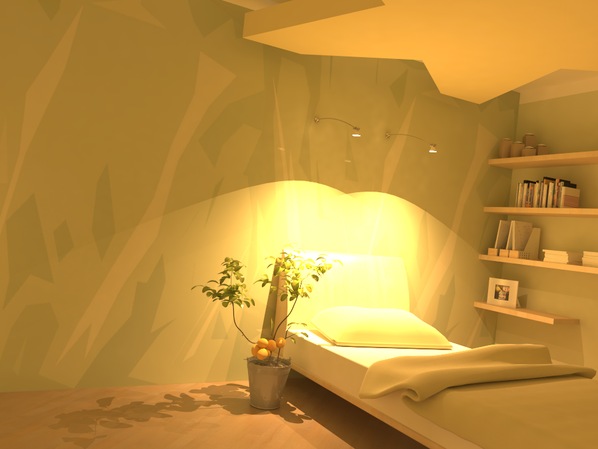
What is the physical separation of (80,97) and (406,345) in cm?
235

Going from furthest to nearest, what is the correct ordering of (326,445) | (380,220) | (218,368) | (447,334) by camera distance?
(447,334) → (380,220) → (218,368) → (326,445)

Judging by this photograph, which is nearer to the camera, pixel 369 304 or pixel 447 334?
pixel 369 304

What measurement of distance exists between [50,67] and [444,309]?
3.30 m

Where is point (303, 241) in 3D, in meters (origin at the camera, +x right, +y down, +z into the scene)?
(0.03, 0.12, 3.76)

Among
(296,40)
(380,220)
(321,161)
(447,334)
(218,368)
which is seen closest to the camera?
(296,40)

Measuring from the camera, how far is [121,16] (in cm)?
312

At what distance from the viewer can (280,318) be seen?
140 inches

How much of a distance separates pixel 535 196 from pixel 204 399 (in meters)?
2.88

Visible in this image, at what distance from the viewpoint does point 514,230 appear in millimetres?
4338

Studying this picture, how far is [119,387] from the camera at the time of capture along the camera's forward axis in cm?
317

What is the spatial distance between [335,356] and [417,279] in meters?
1.54

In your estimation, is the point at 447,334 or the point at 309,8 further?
the point at 447,334

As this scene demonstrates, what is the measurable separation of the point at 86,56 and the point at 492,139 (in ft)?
10.6

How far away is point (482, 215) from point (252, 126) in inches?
86.1

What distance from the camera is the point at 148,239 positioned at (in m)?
3.24

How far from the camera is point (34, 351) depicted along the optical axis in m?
2.97

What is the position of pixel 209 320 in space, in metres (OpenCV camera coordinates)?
(-0.57, 0.61, 3.45)

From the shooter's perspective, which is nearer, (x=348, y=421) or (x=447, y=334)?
(x=348, y=421)

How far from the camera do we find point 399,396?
8.10 feet

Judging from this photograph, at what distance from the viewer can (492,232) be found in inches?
183

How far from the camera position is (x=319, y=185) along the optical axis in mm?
3799

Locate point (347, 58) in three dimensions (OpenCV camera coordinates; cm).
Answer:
(34, -117, 387)
